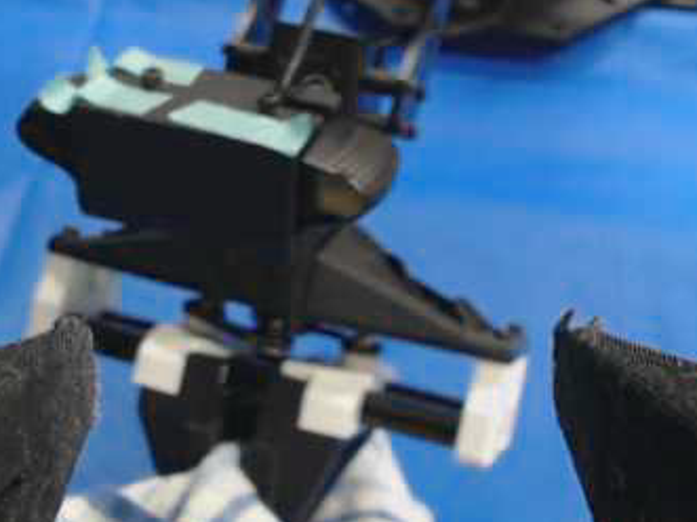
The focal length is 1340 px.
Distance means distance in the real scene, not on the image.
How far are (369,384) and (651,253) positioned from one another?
250 millimetres

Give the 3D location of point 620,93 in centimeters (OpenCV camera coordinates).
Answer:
(13.4, -8.3, 67.2)

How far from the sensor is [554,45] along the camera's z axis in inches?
27.46

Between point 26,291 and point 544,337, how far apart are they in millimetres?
212

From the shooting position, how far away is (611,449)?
14.3 cm

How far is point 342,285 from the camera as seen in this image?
1.183 ft

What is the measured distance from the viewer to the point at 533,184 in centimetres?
61.5

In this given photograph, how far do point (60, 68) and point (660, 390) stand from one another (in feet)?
1.874

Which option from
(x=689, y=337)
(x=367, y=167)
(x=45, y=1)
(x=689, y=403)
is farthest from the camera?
(x=45, y=1)

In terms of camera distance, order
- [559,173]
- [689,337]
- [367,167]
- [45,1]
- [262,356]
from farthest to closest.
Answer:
[45,1] → [559,173] → [689,337] → [262,356] → [367,167]

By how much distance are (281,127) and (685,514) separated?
8.57 inches

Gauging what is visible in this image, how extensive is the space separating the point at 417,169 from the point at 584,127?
90 millimetres

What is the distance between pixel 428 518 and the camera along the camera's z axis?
425mm

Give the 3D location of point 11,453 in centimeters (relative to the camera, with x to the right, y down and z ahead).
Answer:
(-3.4, 1.9, 13.3)

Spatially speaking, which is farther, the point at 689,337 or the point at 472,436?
the point at 689,337

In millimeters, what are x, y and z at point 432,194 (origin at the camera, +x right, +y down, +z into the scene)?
(38, -30, 604)

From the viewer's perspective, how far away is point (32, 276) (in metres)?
0.552

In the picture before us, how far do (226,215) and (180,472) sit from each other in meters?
0.086

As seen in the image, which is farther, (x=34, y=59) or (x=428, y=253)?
(x=34, y=59)

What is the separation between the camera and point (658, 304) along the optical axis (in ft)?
1.839

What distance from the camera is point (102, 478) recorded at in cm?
48.0

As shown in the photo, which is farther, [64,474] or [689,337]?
[689,337]

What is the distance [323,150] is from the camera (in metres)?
0.324
